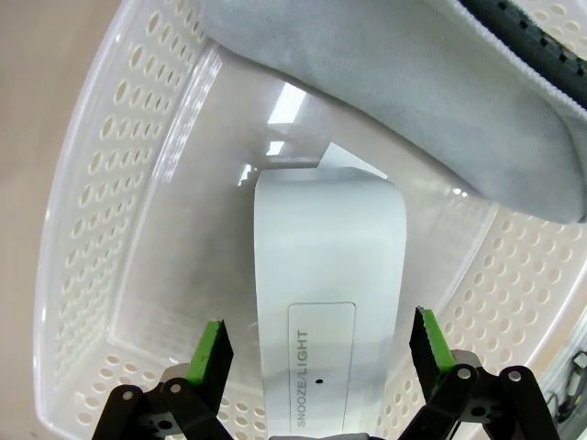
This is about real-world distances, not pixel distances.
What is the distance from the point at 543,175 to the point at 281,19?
119 mm

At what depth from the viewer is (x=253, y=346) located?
0.187m

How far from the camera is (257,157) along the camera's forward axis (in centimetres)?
16.0

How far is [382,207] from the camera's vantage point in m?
0.110

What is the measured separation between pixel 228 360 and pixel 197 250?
0.198 feet

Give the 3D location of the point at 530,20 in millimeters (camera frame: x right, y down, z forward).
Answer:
(65, -56, 62)

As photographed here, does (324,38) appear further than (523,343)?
No

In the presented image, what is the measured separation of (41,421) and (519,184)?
0.251 meters

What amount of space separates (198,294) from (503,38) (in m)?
0.176

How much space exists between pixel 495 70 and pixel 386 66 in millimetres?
39

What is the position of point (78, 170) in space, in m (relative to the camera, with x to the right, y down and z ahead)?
(-0.067, -0.017, 0.087)

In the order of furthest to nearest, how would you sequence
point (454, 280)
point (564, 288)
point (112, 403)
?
point (454, 280) > point (564, 288) > point (112, 403)

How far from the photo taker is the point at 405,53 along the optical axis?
9.3 cm

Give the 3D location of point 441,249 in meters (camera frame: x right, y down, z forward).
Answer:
(0.087, 0.015, 0.183)

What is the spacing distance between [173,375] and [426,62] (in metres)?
0.138

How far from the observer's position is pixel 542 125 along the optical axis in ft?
0.287

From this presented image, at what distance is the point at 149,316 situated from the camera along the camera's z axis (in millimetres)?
175

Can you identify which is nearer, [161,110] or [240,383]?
[161,110]

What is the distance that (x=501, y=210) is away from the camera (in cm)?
17.8

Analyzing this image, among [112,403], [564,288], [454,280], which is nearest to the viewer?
[112,403]

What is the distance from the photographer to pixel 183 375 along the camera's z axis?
10.5cm

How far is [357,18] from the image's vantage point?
87mm

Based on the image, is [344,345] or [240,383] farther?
[240,383]
